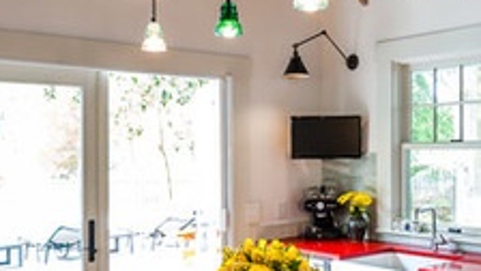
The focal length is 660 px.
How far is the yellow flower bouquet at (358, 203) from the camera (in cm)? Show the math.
Endpoints: (336, 201), (375, 201)
Physical size ≈ 27.7 cm
Apparent size = 375 - 336 = 39 px
Distance from the camera = focal length × physical size / apparent size = 660 × 27.7 / 39 = 468.8 cm
